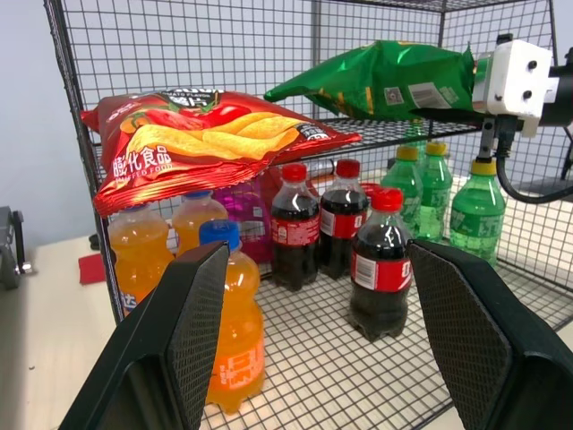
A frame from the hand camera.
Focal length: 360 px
**Find the depth of the bag at (384, 76). I need it in mm.**
The camera is 305 millimeters from the bag at (384, 76).

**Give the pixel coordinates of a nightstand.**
I don't see a nightstand.

**How far off is the spot at pixel (236, 156) from whoever took this picture (mm)?**
The spot at pixel (236, 156) sits about 191 millimeters away.

